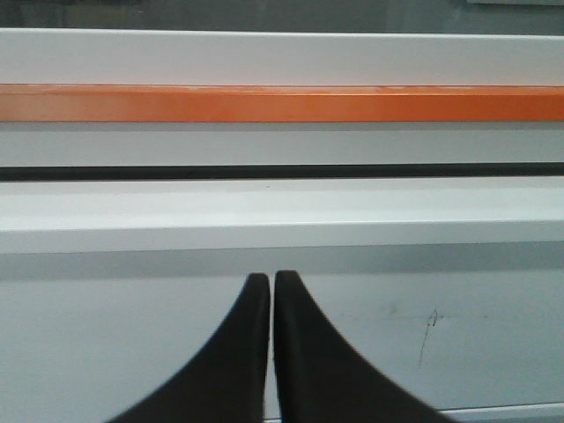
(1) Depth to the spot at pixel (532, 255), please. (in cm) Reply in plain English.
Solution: About 34.2 centimetres from the camera.
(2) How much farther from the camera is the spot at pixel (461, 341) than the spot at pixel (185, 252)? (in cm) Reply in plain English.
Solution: The spot at pixel (461, 341) is farther by 6.0 centimetres.
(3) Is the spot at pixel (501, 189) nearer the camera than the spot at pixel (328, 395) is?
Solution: no
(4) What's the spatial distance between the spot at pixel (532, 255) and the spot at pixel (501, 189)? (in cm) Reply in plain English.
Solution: Around 5.6 centimetres, point to point.
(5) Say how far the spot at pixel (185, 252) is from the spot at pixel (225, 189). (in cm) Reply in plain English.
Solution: Close to 5.6 centimetres.
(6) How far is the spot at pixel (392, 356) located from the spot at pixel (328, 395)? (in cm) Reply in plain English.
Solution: Around 34.3 centimetres.
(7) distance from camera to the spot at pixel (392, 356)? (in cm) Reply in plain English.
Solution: Looks like 37.4 centimetres.
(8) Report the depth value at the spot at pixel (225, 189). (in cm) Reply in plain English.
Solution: Close to 33.2 centimetres.
